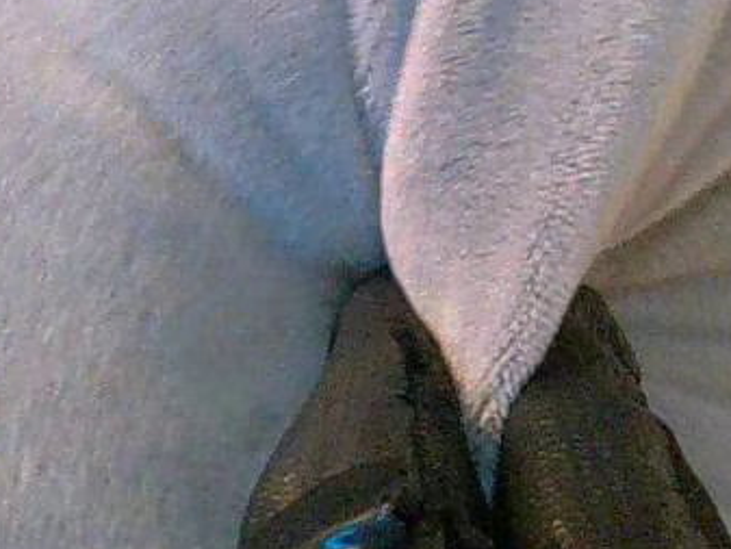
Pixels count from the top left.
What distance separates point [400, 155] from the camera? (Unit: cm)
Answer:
about 7.9 cm
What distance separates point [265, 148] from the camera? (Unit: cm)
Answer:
about 8.6 cm
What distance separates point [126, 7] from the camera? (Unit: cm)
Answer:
about 8.6 cm
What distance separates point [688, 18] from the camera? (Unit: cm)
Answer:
about 7.0 cm
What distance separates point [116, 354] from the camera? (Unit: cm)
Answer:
about 7.9 cm
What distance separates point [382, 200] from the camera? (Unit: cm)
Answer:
about 8.3 cm
